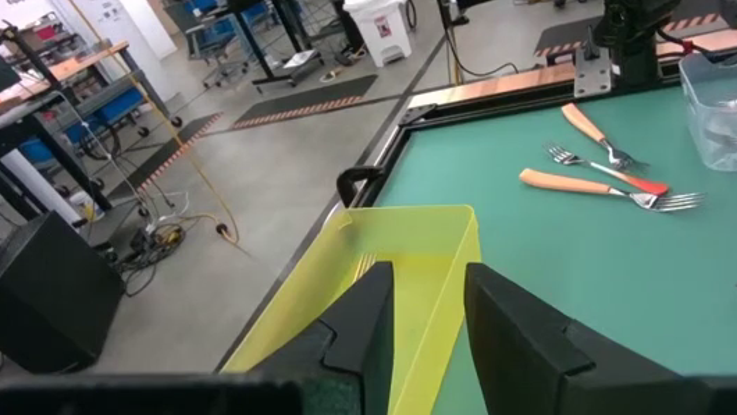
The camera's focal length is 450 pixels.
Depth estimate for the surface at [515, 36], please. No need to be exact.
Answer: 3.4 m
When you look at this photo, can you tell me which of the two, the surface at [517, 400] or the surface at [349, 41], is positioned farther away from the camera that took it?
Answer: The surface at [349, 41]
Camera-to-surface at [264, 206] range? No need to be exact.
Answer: 2.9 m
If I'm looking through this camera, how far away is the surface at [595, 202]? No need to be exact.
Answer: 0.5 m
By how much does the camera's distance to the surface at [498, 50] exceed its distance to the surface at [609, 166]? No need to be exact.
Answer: 2.8 m
